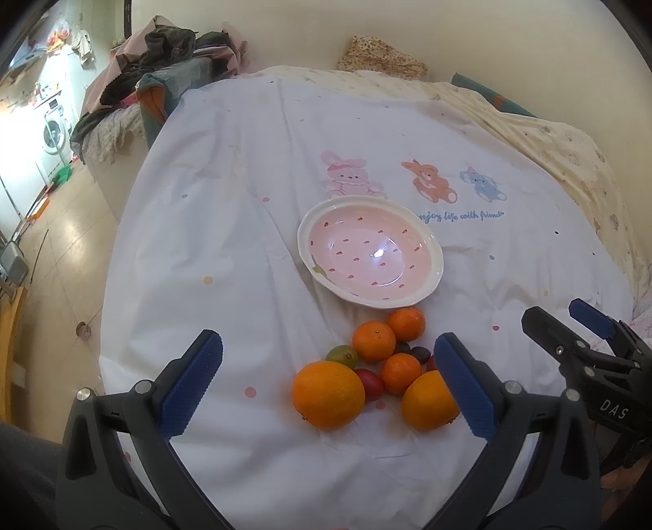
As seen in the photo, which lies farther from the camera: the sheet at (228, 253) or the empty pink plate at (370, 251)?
empty pink plate

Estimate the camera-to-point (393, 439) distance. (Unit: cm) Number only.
18.2

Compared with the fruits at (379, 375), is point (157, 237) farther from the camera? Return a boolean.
True

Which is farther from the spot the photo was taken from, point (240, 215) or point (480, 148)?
point (480, 148)

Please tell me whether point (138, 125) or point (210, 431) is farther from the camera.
point (138, 125)

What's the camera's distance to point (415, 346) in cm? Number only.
25.8

